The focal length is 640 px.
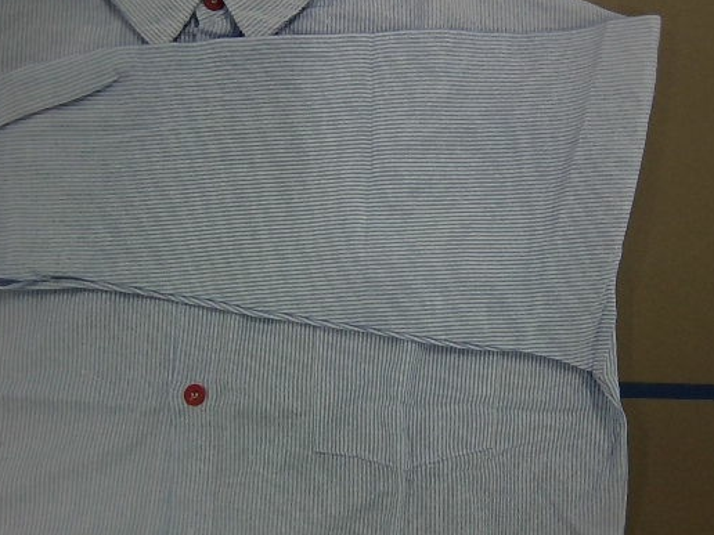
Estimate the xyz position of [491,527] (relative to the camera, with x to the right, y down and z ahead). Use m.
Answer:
(0.081, 0.156, 0.380)

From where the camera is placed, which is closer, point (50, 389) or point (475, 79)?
point (50, 389)

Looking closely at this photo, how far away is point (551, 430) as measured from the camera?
0.39 metres

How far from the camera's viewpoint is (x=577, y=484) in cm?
38.6

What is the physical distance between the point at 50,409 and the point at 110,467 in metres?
0.05

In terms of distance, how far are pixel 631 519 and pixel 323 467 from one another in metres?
0.19

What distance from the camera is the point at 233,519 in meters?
0.37

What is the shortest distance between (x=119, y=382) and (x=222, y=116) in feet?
0.56

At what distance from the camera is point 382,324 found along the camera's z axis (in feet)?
1.25

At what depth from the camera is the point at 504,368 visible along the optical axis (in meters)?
0.39

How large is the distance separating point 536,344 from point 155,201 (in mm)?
244

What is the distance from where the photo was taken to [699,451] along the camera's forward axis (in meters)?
0.39

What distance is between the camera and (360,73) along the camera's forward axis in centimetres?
39.6

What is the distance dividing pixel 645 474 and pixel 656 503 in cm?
1.9

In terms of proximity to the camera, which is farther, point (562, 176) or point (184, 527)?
point (562, 176)

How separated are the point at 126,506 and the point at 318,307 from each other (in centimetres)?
16.2

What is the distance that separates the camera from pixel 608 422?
0.39 meters

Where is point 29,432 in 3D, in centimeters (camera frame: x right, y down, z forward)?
(-19.1, 9.6, 37.2)

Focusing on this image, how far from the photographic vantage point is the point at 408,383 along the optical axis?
382mm

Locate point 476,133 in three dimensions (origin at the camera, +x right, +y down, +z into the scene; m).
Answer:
(0.074, -0.083, 0.399)
